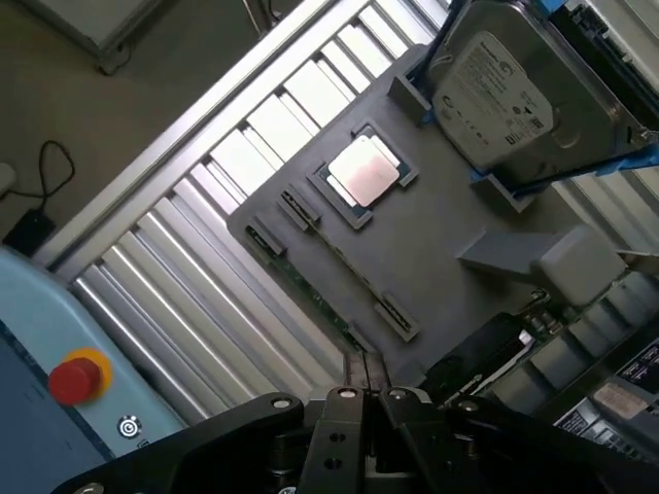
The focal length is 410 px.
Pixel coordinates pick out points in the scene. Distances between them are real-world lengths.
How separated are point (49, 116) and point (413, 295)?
1329 mm

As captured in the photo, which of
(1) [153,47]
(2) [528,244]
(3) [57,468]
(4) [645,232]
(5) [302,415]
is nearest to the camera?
(5) [302,415]

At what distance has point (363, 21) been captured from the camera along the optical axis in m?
0.32

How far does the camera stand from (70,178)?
3.940ft

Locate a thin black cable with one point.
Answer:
[44,170]

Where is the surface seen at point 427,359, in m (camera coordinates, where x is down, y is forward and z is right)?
(0.084, 0.315, 0.077)

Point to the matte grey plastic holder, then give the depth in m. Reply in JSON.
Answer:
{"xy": [432, 247], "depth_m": 0.313}

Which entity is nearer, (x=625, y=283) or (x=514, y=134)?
(x=514, y=134)

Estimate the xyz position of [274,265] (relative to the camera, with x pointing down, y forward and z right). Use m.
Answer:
(0.011, 0.323, -0.043)

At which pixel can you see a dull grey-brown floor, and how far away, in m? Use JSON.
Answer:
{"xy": [134, 124], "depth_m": 1.186}

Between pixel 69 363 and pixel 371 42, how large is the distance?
0.32 metres

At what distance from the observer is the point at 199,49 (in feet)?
3.84

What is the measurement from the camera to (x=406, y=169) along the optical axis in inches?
11.82

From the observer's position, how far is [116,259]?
32.9 centimetres

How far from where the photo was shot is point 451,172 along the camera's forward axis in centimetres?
31.1

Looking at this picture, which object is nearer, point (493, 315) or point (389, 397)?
point (389, 397)

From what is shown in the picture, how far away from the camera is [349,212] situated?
11.91 inches

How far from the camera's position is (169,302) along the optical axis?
0.33 m

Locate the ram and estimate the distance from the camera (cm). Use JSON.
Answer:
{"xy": [313, 296], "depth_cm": 30.6}

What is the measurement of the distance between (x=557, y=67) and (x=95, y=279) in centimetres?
34.6

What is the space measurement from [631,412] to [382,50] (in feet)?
1.03
